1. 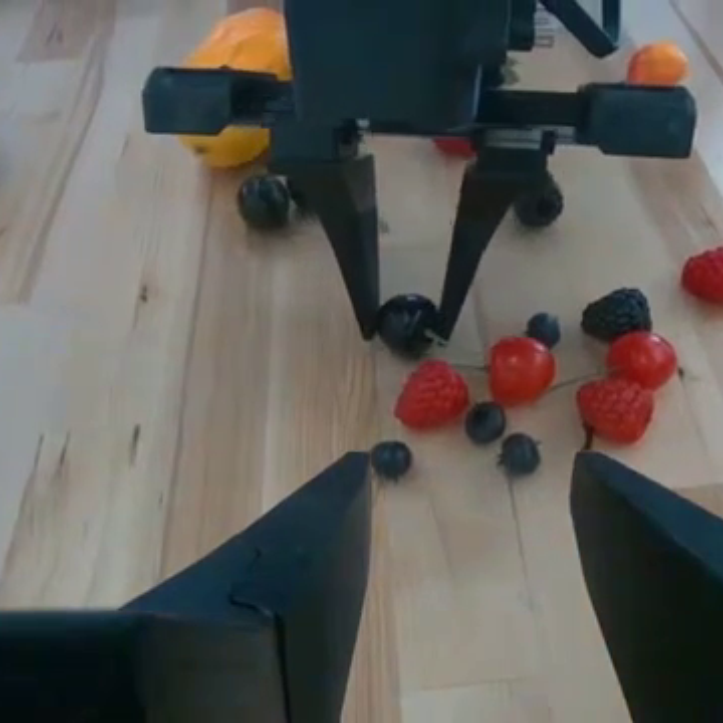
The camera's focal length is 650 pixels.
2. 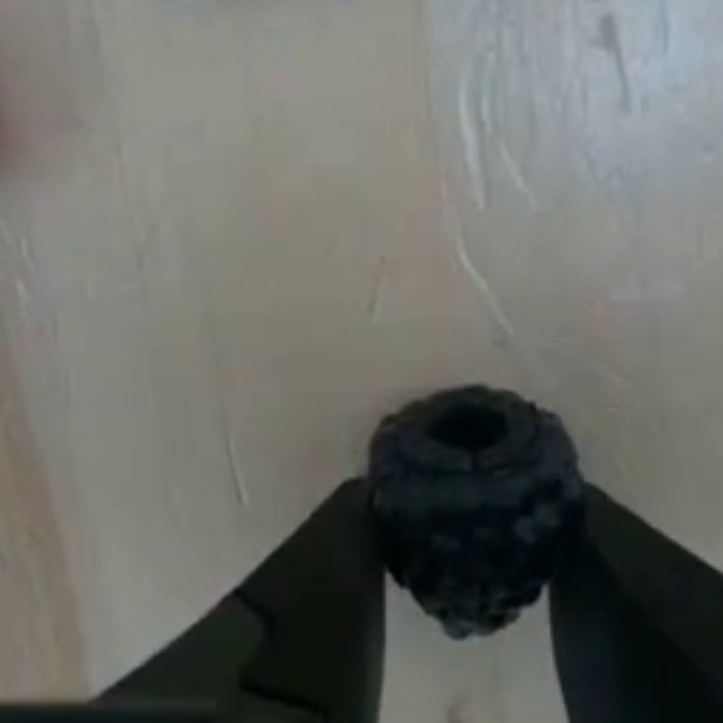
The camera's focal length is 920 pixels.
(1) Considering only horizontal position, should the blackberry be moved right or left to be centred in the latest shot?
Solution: left
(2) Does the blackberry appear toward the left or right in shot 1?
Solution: right
